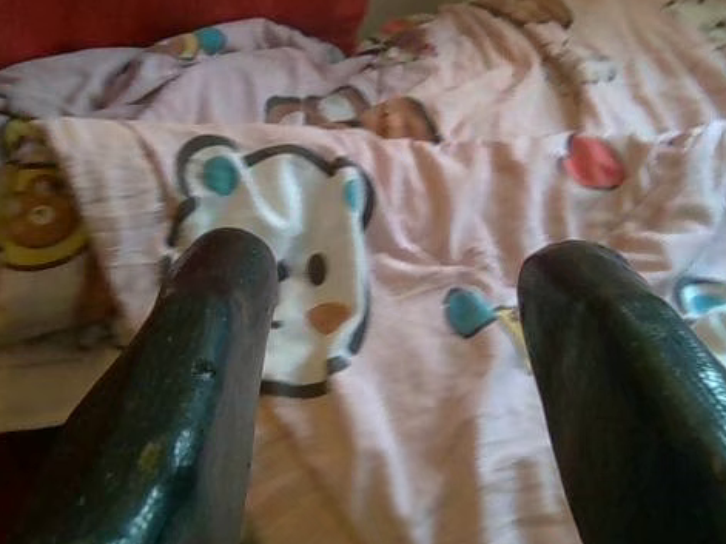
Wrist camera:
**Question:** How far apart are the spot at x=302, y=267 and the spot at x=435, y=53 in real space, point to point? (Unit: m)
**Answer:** 0.441 metres

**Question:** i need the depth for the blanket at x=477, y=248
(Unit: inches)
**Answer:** 20.2 inches

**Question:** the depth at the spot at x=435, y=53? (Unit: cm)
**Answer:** 77.1 centimetres

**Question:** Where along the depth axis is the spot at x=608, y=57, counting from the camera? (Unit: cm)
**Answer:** 80.9 centimetres

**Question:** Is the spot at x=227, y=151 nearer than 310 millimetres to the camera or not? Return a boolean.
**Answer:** false

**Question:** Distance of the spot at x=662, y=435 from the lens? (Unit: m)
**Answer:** 0.064 metres

